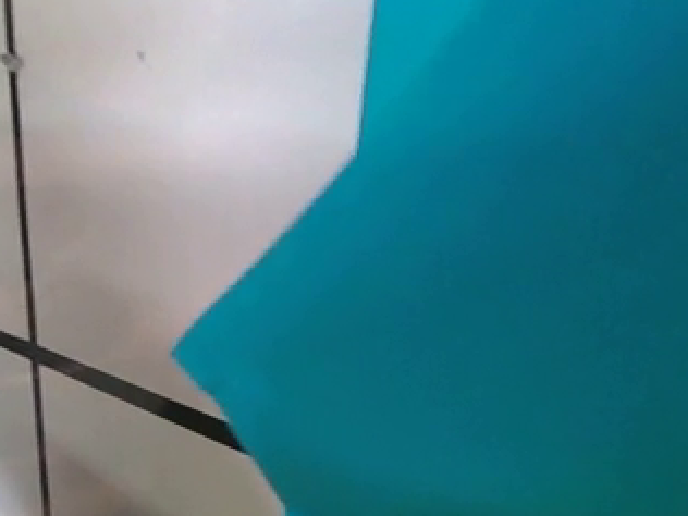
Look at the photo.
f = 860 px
From the lens, the paper at pixel column 645, row 216 is about 78 millimetres away.
When the point at column 327, row 149 and the point at column 155, row 3 are compared by distance to the camera, the closer is the point at column 327, row 149.
The camera's distance to the point at column 11, row 27 is greater than its distance to the point at column 604, row 46 by 83 millimetres.
The distance between the lens and the point at column 504, row 190 is 87 millimetres.
